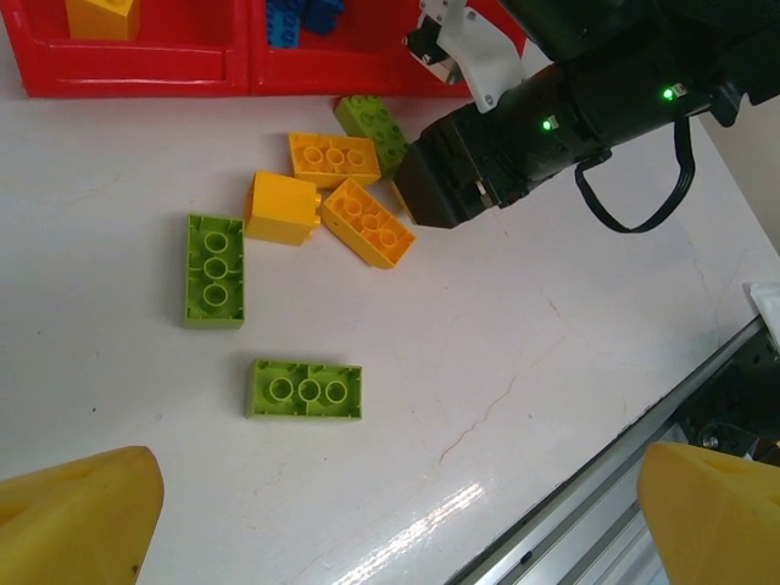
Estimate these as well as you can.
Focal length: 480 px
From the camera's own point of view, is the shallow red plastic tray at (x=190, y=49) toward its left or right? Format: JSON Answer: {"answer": "left"}
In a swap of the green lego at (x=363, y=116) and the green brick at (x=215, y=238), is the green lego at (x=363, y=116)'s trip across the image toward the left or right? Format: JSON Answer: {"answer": "left"}
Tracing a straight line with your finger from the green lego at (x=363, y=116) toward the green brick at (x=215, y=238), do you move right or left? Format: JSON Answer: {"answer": "left"}
